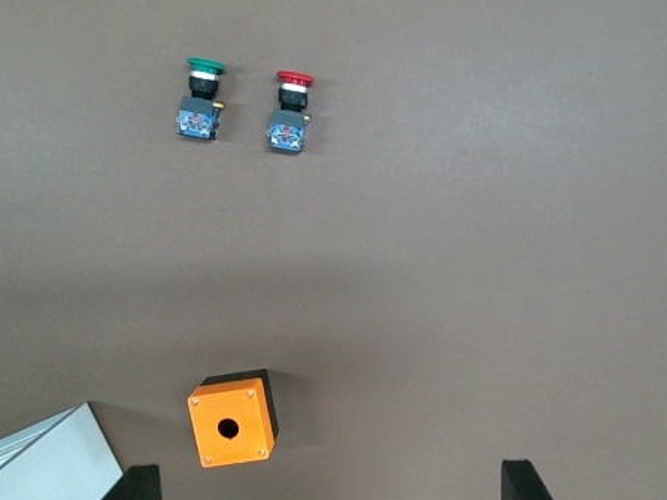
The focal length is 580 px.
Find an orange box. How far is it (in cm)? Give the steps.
Position in the image: (233, 408)
Opposite edges: (226, 374), (240, 461)
Size in the image = √((240 - 226)² + (461 - 374)²) = 88 px
True size ≈ 9.4 cm
Distance = focal length × true size / size in the image = 580 × 9.4 / 88 = 62.0 cm
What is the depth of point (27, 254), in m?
0.64
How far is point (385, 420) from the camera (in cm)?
65.5
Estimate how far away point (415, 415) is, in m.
0.65
